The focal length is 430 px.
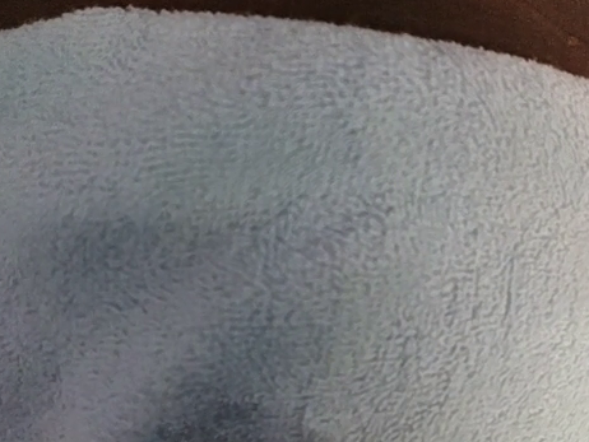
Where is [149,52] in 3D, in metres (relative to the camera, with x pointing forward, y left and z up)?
(0.088, 0.033, 0.038)

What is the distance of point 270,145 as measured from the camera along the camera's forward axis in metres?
0.087

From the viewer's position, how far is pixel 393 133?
0.298ft

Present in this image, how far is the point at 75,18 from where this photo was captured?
0.285 ft

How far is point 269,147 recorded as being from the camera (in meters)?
0.087

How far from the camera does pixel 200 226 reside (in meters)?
0.086

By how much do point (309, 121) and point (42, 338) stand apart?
75 millimetres

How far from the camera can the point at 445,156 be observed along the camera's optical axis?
0.092 meters

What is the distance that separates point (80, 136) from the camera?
0.084 m

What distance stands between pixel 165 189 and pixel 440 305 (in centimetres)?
6.3

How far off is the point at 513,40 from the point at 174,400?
0.400 feet

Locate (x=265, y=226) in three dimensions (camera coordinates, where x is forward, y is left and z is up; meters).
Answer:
(0.086, 0.006, -0.001)

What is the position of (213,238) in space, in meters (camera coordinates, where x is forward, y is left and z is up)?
(0.086, 0.016, -0.003)

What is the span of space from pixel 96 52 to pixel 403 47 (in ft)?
0.231

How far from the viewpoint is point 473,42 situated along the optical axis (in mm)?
97

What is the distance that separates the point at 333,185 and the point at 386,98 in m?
0.024

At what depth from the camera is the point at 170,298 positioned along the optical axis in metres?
0.085

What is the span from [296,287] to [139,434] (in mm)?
48
